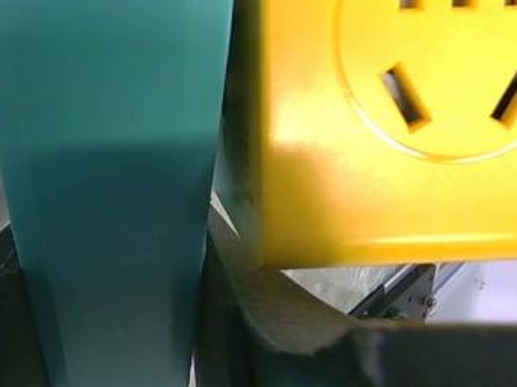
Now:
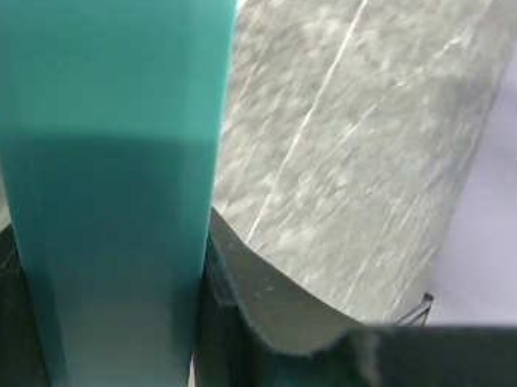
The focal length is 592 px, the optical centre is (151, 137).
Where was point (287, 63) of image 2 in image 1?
out of view
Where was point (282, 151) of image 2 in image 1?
hidden
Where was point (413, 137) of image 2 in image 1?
out of view
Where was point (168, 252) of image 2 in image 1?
moved
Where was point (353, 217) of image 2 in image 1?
hidden
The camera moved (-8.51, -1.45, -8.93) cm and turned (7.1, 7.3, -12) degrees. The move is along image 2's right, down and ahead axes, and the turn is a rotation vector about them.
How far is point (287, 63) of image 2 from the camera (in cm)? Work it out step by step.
Match in image 1: out of view, so can't triangulate
Depth by eye ~ 31.4 cm
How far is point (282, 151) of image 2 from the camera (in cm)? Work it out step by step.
Match in image 1: hidden, so can't triangulate
Depth by eye ~ 34.2 cm
